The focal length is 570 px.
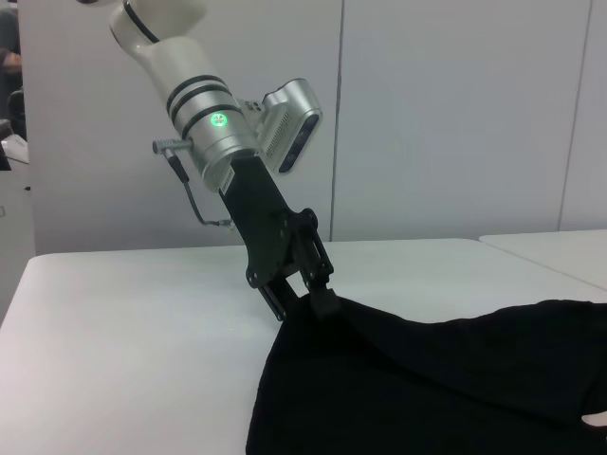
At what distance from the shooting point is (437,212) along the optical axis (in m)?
0.906

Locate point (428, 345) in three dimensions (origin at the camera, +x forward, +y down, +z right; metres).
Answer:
(0.451, 0.091, 0.093)

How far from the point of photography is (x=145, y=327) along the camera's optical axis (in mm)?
483

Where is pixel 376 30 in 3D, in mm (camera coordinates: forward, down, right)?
(805, -276, 93)

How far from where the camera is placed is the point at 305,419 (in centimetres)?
33.8

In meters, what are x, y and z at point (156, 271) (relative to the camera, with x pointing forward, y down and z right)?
(0.636, 0.047, -0.169)

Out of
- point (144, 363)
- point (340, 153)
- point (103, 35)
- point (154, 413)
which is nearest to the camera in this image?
point (154, 413)

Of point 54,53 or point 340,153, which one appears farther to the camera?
point 340,153

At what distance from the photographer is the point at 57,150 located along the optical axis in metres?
0.732

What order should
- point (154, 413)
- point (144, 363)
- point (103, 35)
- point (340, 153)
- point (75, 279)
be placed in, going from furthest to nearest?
point (340, 153)
point (103, 35)
point (75, 279)
point (144, 363)
point (154, 413)

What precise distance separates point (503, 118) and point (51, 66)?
0.640 meters

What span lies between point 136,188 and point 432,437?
563 mm

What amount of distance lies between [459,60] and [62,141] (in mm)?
562

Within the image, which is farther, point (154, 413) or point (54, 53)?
point (54, 53)

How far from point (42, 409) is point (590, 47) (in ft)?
2.949

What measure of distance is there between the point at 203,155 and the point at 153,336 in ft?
0.505

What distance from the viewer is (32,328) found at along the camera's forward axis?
0.470 metres

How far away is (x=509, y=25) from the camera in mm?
854

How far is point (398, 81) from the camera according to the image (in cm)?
83.4

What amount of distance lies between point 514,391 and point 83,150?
592 mm

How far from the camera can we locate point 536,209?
0.951 meters

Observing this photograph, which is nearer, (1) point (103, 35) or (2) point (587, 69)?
(1) point (103, 35)

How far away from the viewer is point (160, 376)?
1.311 ft
